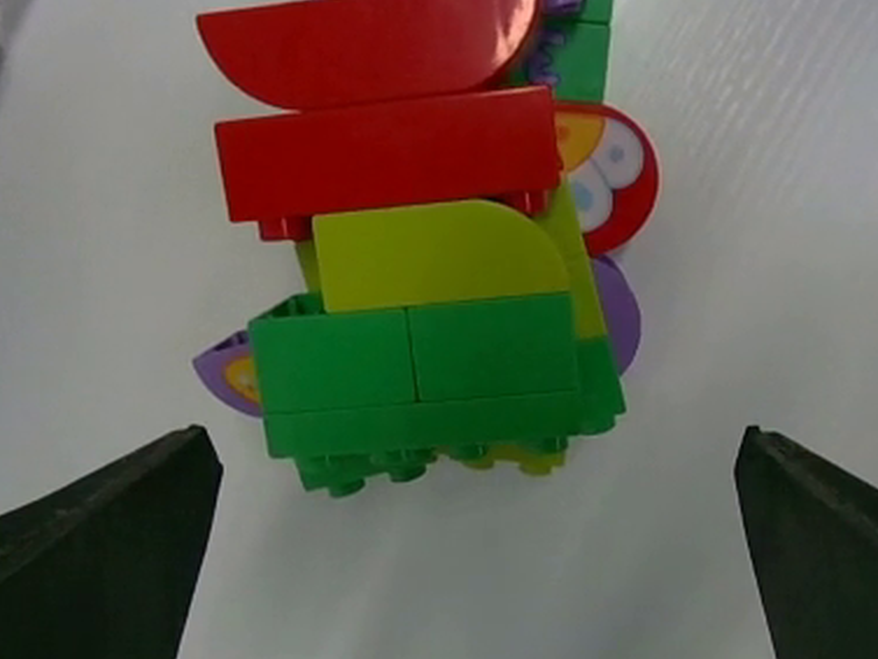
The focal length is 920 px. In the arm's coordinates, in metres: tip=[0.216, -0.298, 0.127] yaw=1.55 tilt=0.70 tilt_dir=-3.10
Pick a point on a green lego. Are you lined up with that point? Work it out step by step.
Green lego: pixel (501, 345)
Going straight down, the gripper lands at: (486, 404)
Gap right in the picture ≈ 0.003 m
Gap up in the picture ≈ 0.012 m
Picture right, in the arm's axes = (cos(yaw), sin(yaw)) = (cos(1.55), sin(1.55)) = (0.021, 1.000)
Picture up, in the arm's axes = (-sin(yaw), cos(yaw)) = (-1.000, 0.021)
Move = gap right × picture right + gap up × picture up = 0.003 × (0.021, 1.000) + 0.012 × (-1.000, 0.021) = (-0.012, 0.003) m
Goal = tip + move = (0.216, -0.298) + (-0.012, 0.003) = (0.204, -0.295) m
Distance to move = √((-0.012)² + 0.003²) = 0.012 m
Lined up (within 0.02 m)? 0.012 < 0.02, so yes
